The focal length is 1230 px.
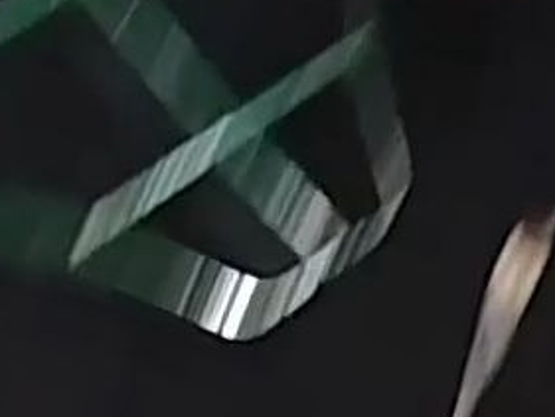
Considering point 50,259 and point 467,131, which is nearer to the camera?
point 50,259

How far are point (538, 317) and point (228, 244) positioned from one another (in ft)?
0.490

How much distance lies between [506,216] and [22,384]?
0.698 feet

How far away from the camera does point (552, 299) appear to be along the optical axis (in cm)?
52.3

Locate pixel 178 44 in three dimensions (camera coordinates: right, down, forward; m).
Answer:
(-0.039, -0.064, 0.480)

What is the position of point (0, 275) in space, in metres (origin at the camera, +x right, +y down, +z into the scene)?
(-0.102, 0.025, 0.452)

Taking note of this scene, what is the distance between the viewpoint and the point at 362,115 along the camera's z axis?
1.549ft

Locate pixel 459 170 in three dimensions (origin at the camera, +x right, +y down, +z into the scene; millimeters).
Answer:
(77, -16, 526)

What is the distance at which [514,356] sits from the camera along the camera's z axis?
51.7 cm

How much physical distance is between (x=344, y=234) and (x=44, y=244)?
0.366 ft

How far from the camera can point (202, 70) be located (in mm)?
479

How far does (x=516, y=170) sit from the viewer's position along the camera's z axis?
1.754 ft

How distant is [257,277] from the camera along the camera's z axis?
17.53 inches

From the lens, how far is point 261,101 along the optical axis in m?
0.465

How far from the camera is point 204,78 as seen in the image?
47.9 cm

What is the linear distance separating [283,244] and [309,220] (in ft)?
0.043

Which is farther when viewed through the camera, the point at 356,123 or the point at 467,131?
the point at 467,131

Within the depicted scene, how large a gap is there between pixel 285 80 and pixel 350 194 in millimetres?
51

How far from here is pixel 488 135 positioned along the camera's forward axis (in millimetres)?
535

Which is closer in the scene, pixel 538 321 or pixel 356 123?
pixel 356 123

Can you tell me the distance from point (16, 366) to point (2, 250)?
0.043 metres
